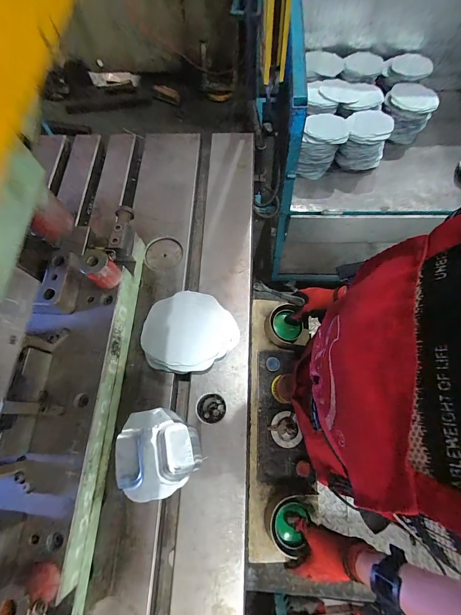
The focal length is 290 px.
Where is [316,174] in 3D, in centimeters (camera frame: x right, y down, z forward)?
(32.2, -50.1, 107.1)

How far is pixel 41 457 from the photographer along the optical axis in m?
0.428

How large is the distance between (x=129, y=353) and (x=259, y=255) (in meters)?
1.021

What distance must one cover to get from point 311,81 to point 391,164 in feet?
1.365

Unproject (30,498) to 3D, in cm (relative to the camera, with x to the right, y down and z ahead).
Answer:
(-28.7, 27.4, 40.9)

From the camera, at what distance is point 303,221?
1.064 meters

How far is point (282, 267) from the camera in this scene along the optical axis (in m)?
1.502

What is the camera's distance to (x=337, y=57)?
0.979 metres

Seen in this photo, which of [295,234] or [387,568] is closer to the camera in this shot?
[387,568]

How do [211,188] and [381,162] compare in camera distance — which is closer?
[211,188]

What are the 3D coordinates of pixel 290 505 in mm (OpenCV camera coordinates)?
(110, 360, 520)

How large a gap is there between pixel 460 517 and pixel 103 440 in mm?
473

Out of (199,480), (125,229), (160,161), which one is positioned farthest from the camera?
(160,161)

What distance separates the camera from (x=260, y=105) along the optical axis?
3.990 ft

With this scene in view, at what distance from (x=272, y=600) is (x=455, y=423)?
1296 millimetres

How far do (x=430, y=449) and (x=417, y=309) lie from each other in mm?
108

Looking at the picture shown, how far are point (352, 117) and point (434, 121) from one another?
12.94 inches

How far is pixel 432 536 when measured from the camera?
20.6cm

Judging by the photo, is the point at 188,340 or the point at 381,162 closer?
the point at 188,340

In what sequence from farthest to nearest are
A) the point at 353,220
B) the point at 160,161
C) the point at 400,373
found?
1. the point at 353,220
2. the point at 160,161
3. the point at 400,373

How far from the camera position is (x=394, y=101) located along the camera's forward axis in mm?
968

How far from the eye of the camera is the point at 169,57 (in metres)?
2.158

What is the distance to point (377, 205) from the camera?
3.321 ft
